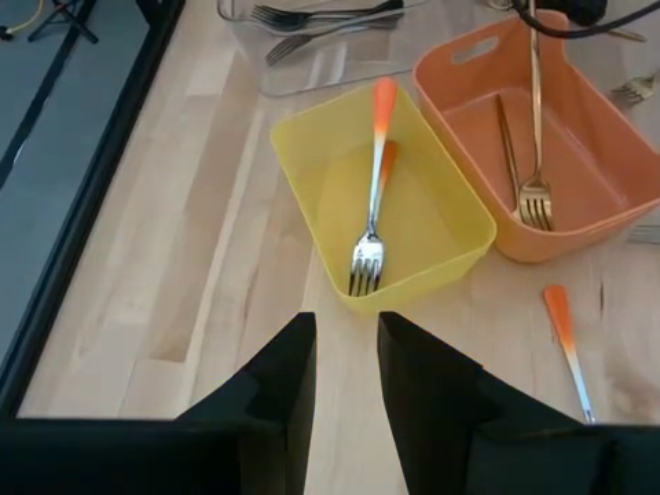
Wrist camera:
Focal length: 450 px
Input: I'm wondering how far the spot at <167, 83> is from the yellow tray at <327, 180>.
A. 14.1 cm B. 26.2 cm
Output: B.
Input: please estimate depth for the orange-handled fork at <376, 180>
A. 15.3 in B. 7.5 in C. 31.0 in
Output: A.
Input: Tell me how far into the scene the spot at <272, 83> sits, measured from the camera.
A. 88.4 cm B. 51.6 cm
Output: B.
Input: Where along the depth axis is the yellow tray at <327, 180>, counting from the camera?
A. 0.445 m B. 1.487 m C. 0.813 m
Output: A.
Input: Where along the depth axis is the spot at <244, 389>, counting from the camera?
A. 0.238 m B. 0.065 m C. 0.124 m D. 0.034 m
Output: B.
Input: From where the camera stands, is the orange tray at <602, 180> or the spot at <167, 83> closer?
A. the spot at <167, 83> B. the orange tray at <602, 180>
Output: B.
